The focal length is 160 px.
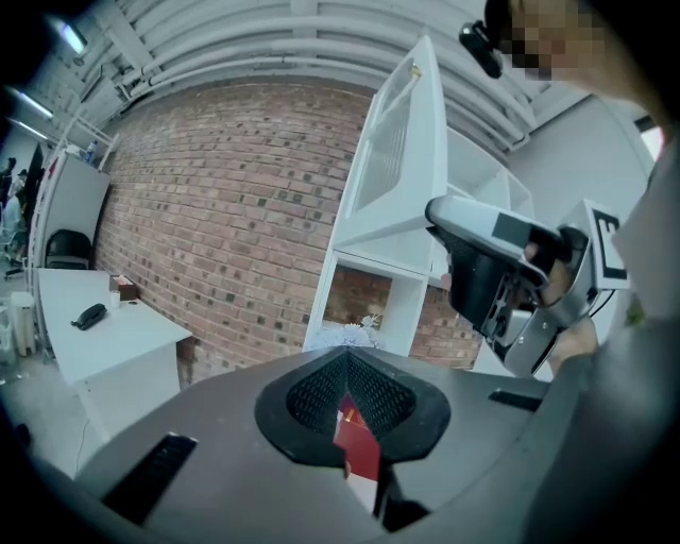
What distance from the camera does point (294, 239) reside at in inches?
26.73

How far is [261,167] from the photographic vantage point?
665 millimetres

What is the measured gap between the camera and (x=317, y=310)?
38.9cm

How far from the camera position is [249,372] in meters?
0.07

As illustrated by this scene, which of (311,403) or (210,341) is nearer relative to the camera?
(311,403)

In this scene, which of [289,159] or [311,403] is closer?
[311,403]

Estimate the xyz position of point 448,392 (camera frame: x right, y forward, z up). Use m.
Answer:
(0.045, 0.051, -0.052)

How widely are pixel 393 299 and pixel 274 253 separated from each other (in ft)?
1.74

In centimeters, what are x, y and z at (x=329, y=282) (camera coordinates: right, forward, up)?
(-3.2, 39.5, -3.0)

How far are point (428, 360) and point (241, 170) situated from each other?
1.39m

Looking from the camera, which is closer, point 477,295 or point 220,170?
point 477,295

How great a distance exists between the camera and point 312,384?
0.233ft

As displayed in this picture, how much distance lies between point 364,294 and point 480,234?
62.9 cm

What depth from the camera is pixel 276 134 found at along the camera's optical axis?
67.2cm

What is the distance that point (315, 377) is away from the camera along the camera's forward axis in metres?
0.07

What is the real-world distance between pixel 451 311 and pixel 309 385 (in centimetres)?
92.5

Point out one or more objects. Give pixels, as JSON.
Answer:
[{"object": "door", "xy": [398, 149]}]

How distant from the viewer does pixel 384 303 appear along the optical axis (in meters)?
0.71
